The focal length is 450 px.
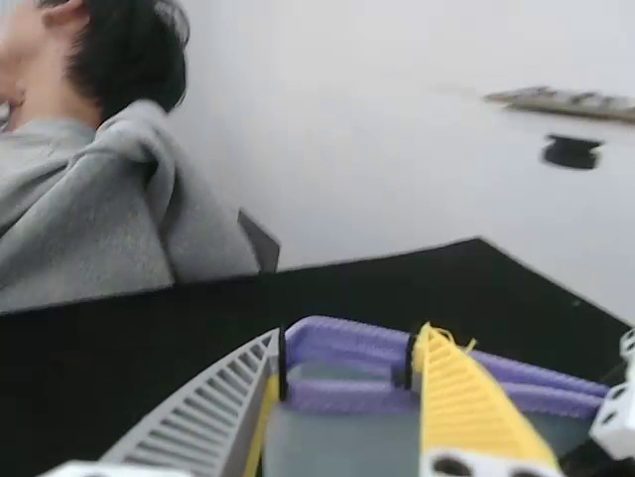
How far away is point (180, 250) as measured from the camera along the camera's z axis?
1.251 feet

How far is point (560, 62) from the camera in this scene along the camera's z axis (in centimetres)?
59.3

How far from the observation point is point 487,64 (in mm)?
673

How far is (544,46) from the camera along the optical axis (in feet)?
1.99

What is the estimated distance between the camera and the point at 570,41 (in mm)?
581
